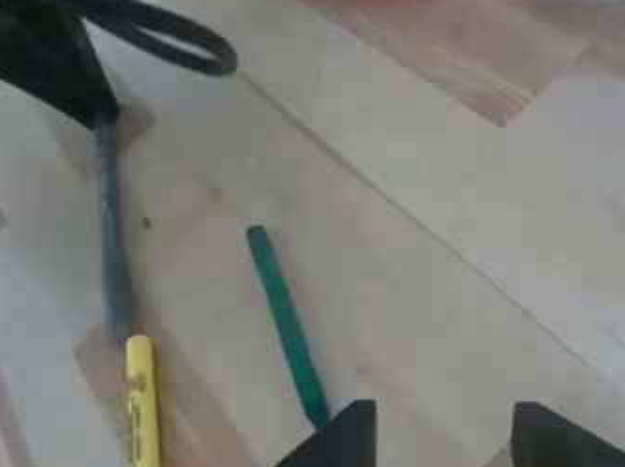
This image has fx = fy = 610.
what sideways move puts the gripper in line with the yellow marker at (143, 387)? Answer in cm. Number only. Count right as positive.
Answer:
-10.0
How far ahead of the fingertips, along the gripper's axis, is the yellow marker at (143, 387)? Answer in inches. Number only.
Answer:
4.0
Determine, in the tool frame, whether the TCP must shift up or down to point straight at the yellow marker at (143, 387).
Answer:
down
